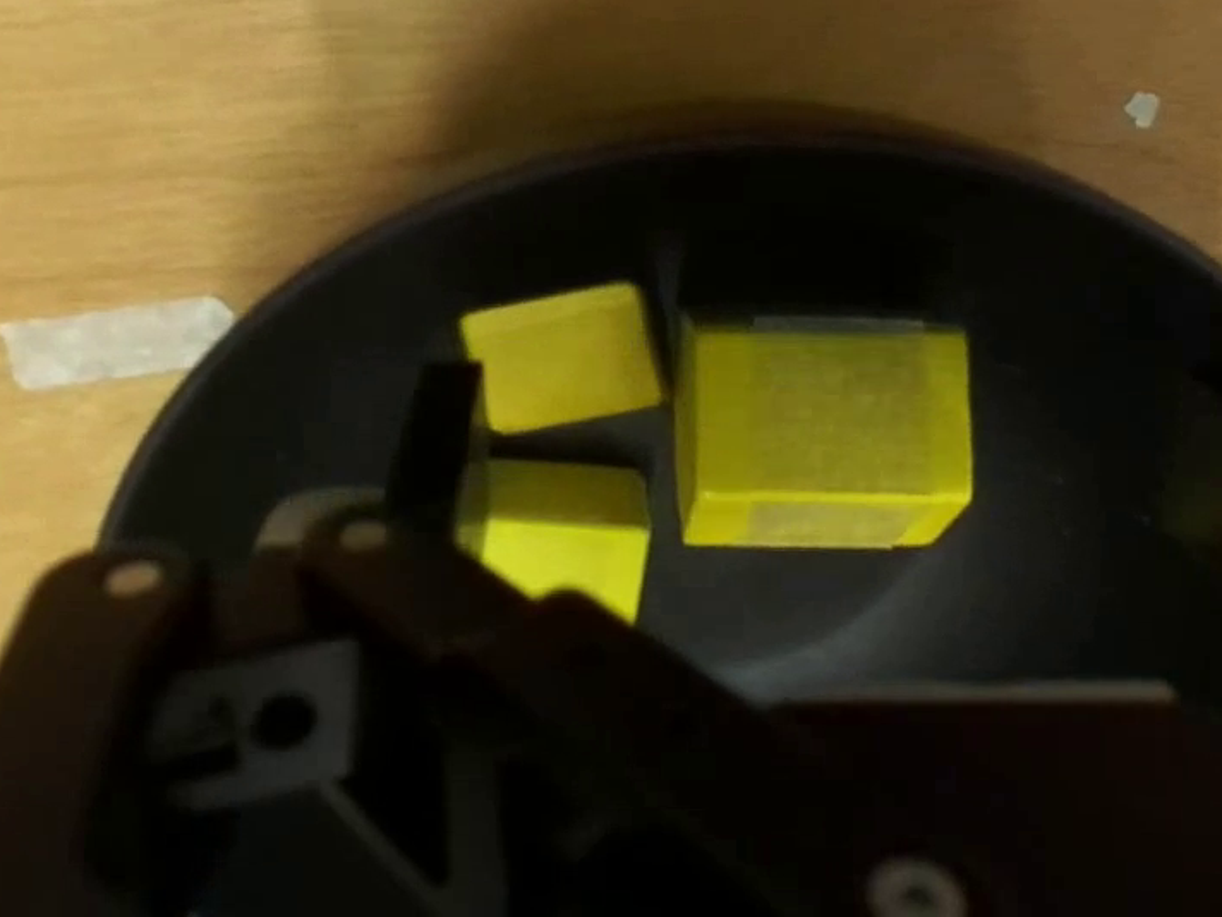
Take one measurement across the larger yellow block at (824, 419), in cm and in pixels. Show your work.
True size: about 3.4 cm
Edges: (824, 321), (824, 548)
Size in the image = 548 - 321 = 227 px
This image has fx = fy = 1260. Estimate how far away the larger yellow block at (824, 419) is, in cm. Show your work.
Distance from the camera = focal length * true size / size in the image = 1260 * 3.4 / 227 = 18.9 cm
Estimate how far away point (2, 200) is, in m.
0.20
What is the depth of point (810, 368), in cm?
18.2
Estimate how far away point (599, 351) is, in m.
0.19
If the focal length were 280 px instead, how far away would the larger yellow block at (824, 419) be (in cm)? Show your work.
Distance from the camera = focal length * true size / size in the image = 280 * 3.4 / 227 = 4.2 cm
